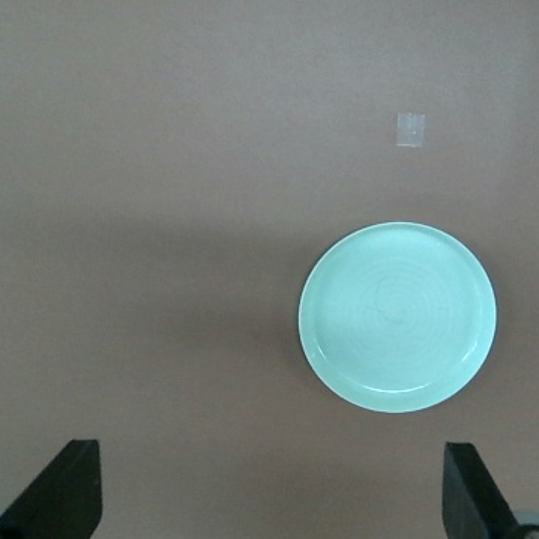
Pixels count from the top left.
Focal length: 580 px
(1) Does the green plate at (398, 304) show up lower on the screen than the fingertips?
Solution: no
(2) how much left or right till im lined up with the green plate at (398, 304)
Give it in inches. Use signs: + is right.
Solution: 3.7
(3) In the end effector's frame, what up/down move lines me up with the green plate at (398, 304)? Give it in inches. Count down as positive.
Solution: 1.4
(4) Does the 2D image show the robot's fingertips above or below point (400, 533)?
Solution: above
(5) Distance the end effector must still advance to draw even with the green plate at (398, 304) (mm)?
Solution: 389
